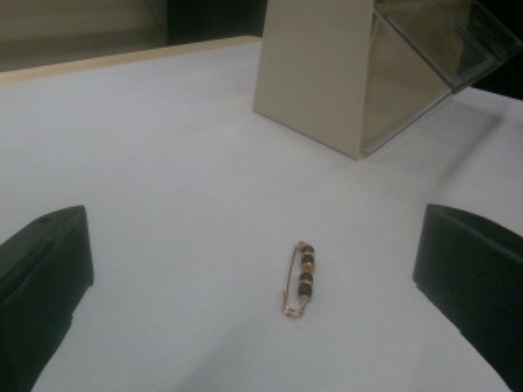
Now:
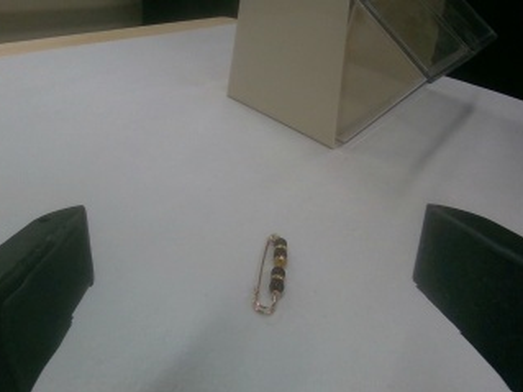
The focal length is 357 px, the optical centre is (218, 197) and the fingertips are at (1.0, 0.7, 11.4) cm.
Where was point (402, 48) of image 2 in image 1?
[426, 61]
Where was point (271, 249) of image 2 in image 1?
[299, 256]
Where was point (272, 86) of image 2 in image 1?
[297, 100]
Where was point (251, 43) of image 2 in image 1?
[277, 60]
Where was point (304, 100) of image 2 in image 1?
[328, 114]
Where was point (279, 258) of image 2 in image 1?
[307, 264]
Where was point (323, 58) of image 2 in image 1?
[347, 72]
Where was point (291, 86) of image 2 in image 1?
[315, 100]
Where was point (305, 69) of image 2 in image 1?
[330, 83]
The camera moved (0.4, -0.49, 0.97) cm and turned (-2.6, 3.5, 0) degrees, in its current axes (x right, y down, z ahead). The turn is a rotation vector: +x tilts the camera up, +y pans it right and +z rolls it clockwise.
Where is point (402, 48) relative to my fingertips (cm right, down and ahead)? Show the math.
Match in image 1: (426, 61)
Lens distortion: small
Corrected for the turn = (426, 61) rotated by (2.6, -3.5, 0) degrees = (401, 47)
Disparity in x = 401 - 402 = -1 px, too small to triangulate
Depth ~ 24.6 cm
Right of the camera ~ 12.8 cm
Down from the camera ~ -10.4 cm
From the fingertips = (right, down, depth) - fingertips = (12.8, -10.4, 24.6) - (1.0, 0.7, 11.4) = (11.8, -11.1, 13.2) cm
Between the fingers? no
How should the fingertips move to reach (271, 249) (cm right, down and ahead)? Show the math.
Match in image 1: (299, 256)
Lens distortion: small
Corrected for the turn = (299, 256) rotated by (2.6, -3.5, 0) degrees = (276, 239)
Disparity in y = 239 - 249 = -10 px
Pixels from centre = 239 - 197 = 42 px
Depth = (focal length * move down - pixels from centre * move ahead) / disparity = (357 * (-0.49) - 42 * 0.97) / (-10) = (-174.93 - 40.74) / (-10) = -215.67 / (-10) = 21.6 cm
Right of the camera = (x - centre x) * depth / focal length = (271 - 218) * 21.6 / 357 = 3.2 cm
Down from the camera = (y - centre y) * depth / focal length = (249 - 197) * 21.6 / 357 = 3.1 cm
From the fingertips = (right, down, depth) - fingertips = (3.2, 3.1, 21.6) - (1.0, 0.7, 11.4) = (2.2, 2.4, 10.2) cm
Between the fingers? no
